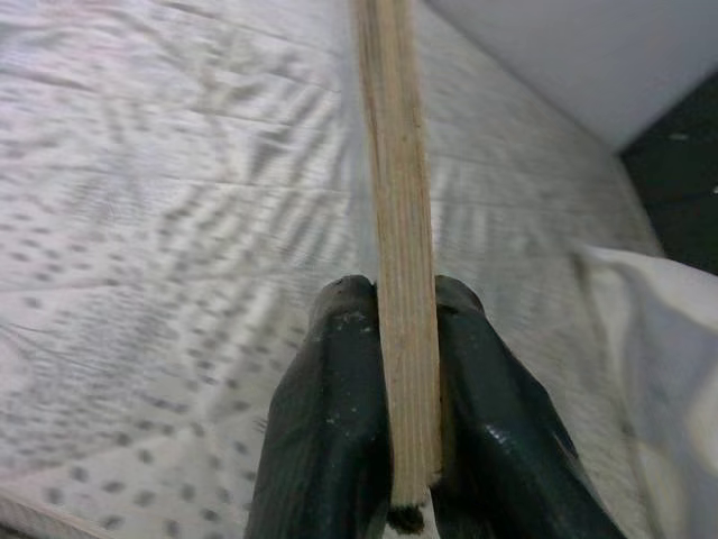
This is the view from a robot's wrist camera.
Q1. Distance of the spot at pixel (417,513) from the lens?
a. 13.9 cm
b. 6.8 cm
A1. b.

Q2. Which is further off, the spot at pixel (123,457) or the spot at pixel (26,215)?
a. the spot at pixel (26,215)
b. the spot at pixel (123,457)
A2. a.

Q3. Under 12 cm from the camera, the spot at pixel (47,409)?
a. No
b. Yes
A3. a.

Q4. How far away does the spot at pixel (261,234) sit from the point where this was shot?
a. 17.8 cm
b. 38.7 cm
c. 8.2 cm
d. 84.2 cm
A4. b.

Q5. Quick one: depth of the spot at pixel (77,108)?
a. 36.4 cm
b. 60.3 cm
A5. a.

